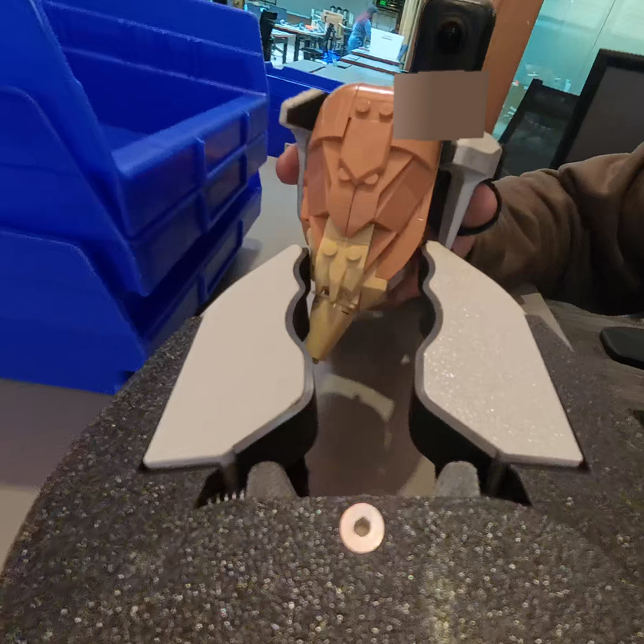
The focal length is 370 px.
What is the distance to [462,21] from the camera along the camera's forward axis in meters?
0.189

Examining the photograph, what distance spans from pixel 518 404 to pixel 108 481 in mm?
71

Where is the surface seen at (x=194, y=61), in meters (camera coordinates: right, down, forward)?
(-0.095, -0.199, 0.269)

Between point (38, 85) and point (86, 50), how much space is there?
23.4 centimetres

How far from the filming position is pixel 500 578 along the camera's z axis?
47 mm

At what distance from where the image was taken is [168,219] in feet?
0.549

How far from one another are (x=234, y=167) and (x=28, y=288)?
0.127m

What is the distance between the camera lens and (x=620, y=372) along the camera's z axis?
150.0cm

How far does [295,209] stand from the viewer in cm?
42.3

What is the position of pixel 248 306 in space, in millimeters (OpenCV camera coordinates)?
(-18, -5, 99)

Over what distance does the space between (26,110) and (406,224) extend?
0.391ft

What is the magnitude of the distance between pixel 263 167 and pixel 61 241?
16.55 inches

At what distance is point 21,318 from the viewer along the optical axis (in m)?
0.178

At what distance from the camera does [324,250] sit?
12.2cm

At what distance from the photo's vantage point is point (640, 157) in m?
0.293

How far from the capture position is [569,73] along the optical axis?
2880 mm

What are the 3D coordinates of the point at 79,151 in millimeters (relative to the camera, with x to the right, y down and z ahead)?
(-76, -56, 122)
